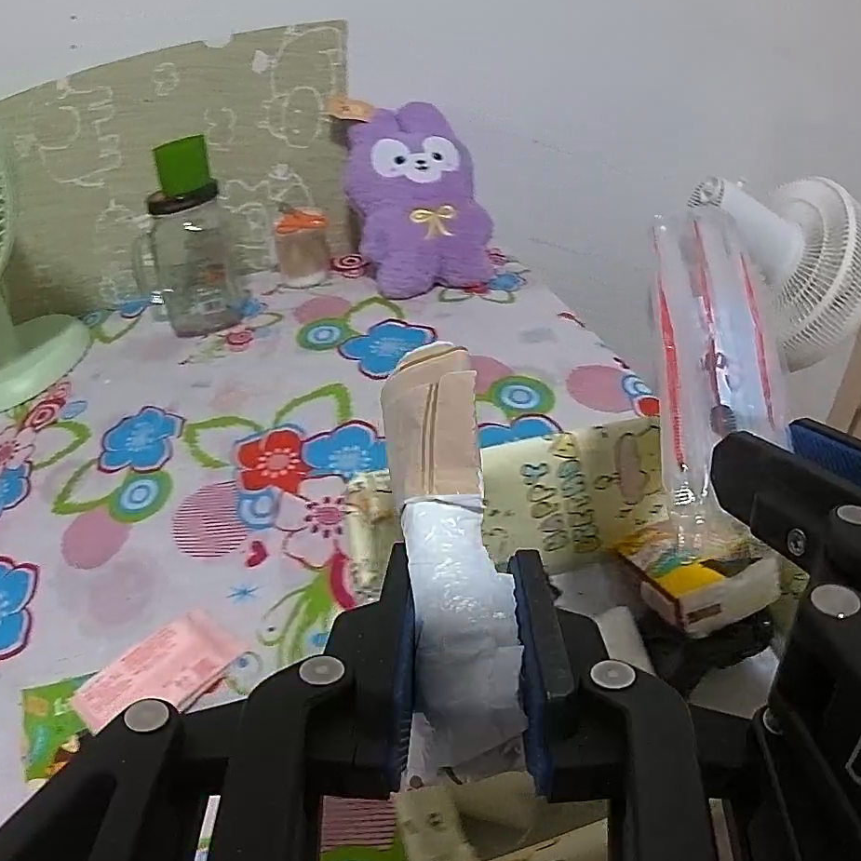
gripper aperture needed for the purple plush toy near x=409, y=178 (cm)? Leave out the unit.
11.8
Work out whether the purple plush toy near x=409, y=178 or the pink card near x=181, y=657 is the more distant one.
purple plush toy
